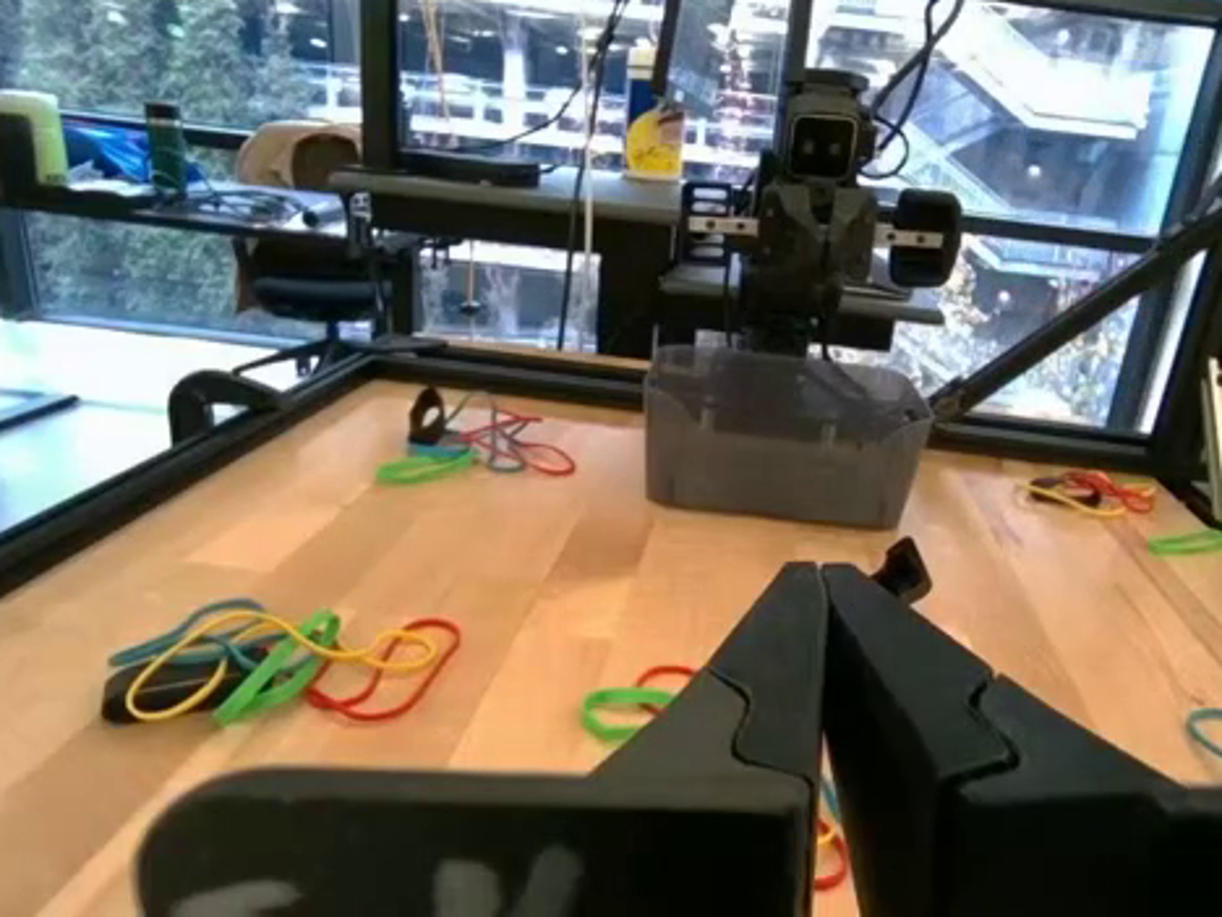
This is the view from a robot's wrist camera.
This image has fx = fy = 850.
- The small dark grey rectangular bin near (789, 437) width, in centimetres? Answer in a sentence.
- Side to side, the width of the small dark grey rectangular bin near (789, 437) is about 10.7 cm.
